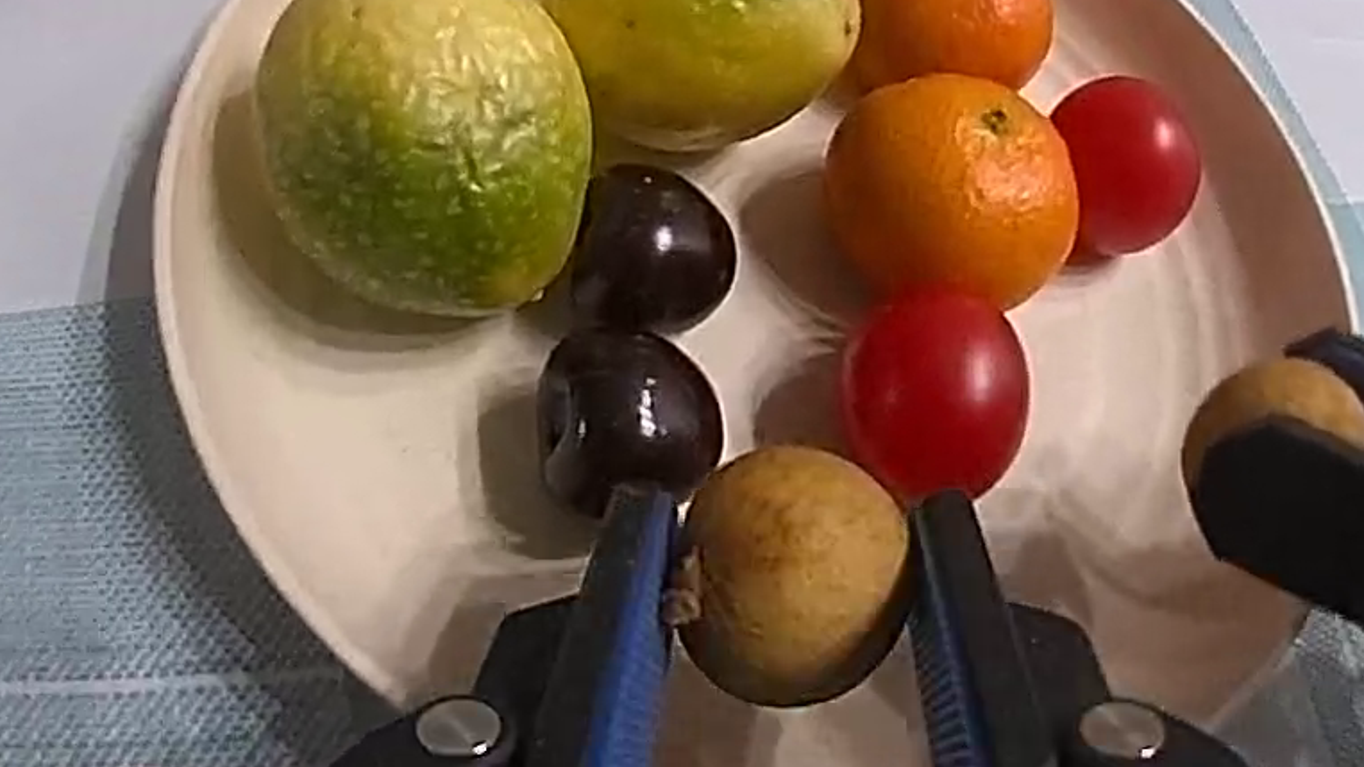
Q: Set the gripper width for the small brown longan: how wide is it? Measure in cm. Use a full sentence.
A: The small brown longan measures 2.4 centimeters across.
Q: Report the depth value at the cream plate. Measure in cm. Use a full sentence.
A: Seen from the camera, the cream plate lies at a depth of 20.0 centimeters.
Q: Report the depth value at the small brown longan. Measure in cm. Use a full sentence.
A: The small brown longan is at a depth of 10.8 centimeters.
